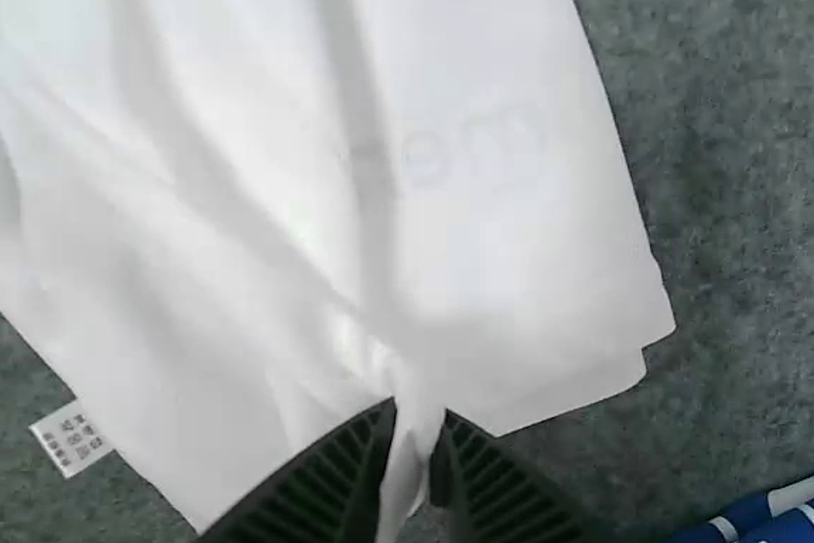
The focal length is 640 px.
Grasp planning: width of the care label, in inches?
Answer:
0.5
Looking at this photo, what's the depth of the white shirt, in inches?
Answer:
5.9
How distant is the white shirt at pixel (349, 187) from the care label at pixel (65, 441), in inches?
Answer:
3.7
